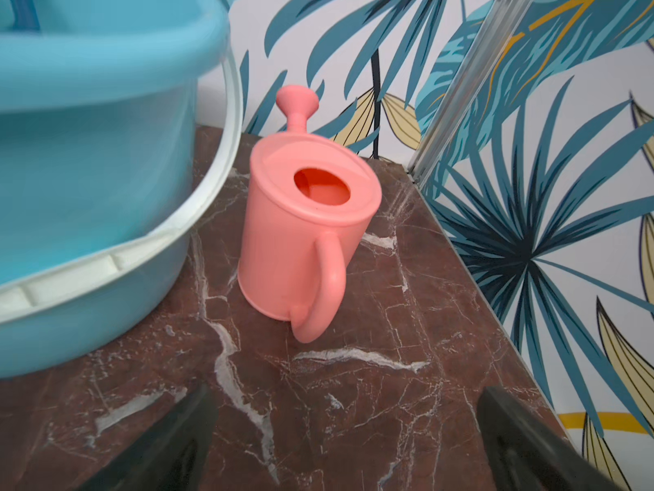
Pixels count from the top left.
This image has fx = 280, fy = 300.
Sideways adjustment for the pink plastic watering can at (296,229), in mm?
left by 33

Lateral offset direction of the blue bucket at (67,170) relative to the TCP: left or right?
left

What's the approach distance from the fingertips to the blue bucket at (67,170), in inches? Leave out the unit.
1.2

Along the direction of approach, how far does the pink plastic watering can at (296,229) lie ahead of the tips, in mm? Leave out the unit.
95

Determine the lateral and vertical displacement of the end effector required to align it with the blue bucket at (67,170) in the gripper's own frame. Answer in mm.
left by 95, then up by 66

